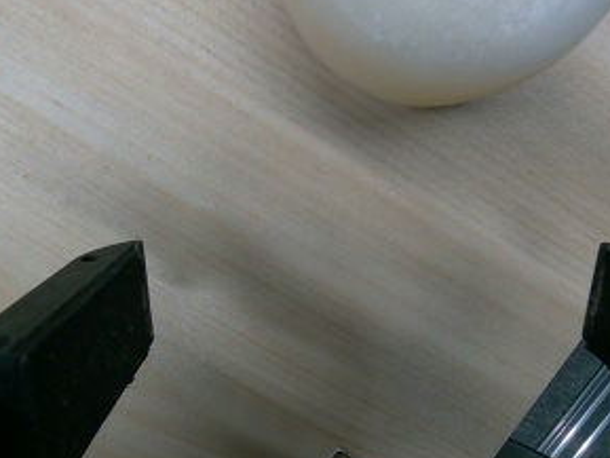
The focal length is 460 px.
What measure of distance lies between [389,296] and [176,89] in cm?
7.5

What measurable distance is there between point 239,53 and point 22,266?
77 mm

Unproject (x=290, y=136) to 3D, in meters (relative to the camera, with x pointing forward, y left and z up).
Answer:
(0.112, 0.003, 0.023)

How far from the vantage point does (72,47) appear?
0.107 metres

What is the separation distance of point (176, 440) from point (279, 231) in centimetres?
6.8

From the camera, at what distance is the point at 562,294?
12.3 cm

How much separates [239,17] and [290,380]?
9.4 cm

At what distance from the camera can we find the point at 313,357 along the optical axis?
126mm

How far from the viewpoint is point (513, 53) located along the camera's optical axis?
7.0 centimetres

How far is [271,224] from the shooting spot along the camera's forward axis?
117mm

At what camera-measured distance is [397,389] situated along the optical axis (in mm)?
129

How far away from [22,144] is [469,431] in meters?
0.142

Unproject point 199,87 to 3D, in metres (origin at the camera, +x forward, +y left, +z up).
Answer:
(0.110, 0.025, 0.034)

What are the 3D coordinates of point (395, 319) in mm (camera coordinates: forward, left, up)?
(124, -25, -25)

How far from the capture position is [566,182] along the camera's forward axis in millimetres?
116

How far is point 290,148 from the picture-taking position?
11.3 centimetres

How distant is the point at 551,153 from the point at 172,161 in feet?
0.313

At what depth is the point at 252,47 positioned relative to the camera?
10.8cm
